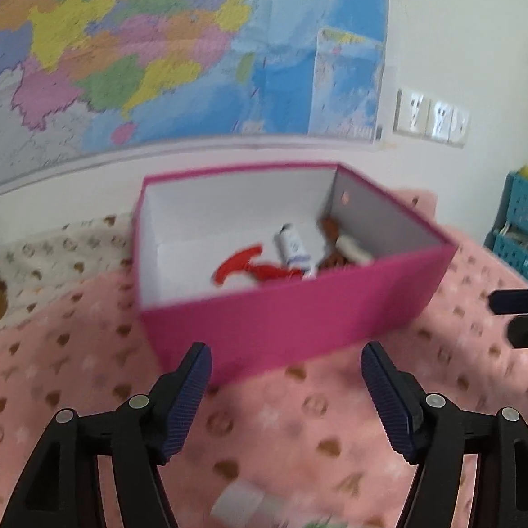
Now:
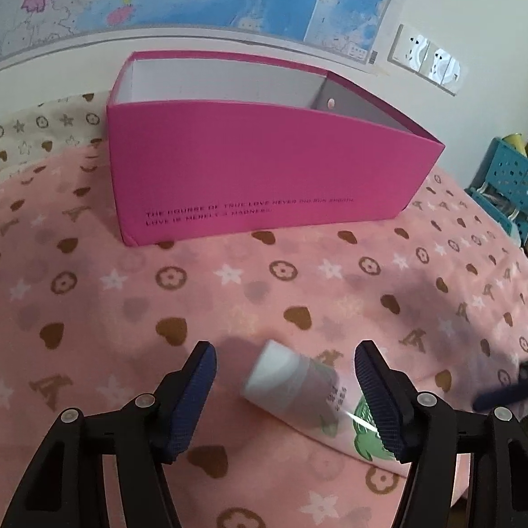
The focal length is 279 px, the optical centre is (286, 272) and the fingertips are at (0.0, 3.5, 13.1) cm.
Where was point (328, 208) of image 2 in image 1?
[352, 334]
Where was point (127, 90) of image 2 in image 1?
[147, 218]
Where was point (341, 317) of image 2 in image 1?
[368, 439]
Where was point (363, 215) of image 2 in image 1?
[386, 326]
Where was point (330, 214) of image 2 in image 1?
[356, 334]
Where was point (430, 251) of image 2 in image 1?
[452, 347]
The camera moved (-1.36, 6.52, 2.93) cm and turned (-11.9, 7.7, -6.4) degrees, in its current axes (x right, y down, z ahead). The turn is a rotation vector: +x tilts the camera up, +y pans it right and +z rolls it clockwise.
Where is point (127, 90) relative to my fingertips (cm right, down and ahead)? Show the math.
In image 1: (147, 218)
Lens distortion: too large to triangulate
Depth ≈ 19.1 cm
Right of the camera ≈ -15.2 cm
Down from the camera ≈ -17.5 cm
From the fingertips = (right, down, depth) - fingertips = (-15.2, -17.5, 19.1) - (0.0, 3.5, 13.1) = (-15.2, -21.0, 6.0) cm
Between the fingers? no
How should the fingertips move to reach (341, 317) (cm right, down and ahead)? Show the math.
In image 1: (368, 439)
Lens distortion: too large to triangulate
Depth ≈ 18.2 cm
Right of the camera = (x - centre x) · depth / focal length = (341 - 286) · 18.2 / 279 = 3.6 cm
Down from the camera = (y - centre y) · depth / focal length = (317 - 272) · 18.2 / 279 = 2.9 cm
From the fingertips = (right, down, depth) - fingertips = (3.6, 2.9, 18.2) - (0.0, 3.5, 13.1) = (3.6, -0.6, 5.1) cm
Between the fingers? no
